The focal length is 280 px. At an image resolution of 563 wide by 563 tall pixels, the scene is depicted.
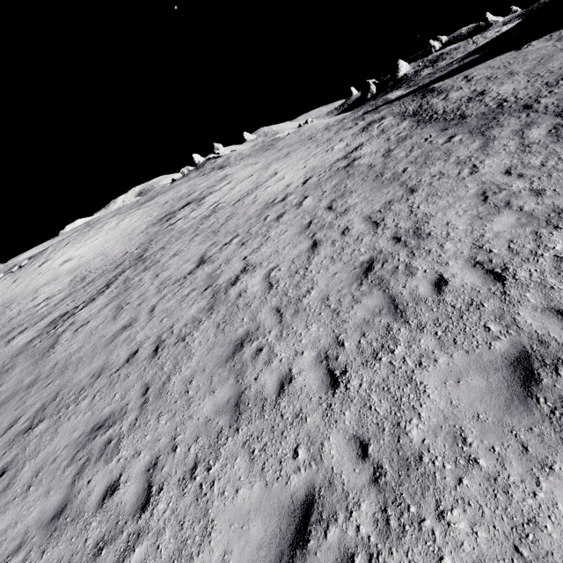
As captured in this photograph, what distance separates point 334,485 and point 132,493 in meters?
4.00

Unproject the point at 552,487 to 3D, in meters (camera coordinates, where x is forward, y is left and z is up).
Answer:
(3.36, -3.24, -2.46)

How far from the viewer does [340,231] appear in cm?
1002

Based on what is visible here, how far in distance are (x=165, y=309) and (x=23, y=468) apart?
5.55 metres

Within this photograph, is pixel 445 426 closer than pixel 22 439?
Yes

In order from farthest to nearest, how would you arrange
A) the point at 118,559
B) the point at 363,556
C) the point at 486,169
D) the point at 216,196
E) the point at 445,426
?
the point at 216,196
the point at 486,169
the point at 118,559
the point at 445,426
the point at 363,556

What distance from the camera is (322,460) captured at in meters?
4.58

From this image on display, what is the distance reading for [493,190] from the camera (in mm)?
8305

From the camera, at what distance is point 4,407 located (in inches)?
385

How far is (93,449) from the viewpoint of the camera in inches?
263

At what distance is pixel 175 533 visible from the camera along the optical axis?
15.1 ft

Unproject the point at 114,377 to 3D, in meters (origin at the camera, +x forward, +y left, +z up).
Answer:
(8.57, 5.08, -2.93)

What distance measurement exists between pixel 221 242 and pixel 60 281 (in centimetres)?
1301

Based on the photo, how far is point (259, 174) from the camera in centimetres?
2252

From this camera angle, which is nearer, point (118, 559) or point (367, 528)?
point (367, 528)

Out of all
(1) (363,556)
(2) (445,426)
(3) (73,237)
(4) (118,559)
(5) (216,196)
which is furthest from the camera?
(3) (73,237)

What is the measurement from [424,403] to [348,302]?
2.98 metres

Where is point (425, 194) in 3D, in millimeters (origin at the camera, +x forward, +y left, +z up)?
(9648, -4930, 2970)

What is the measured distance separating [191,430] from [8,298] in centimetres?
2193

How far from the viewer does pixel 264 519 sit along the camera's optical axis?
168 inches

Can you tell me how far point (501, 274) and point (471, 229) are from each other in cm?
193

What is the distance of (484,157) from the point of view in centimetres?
1002
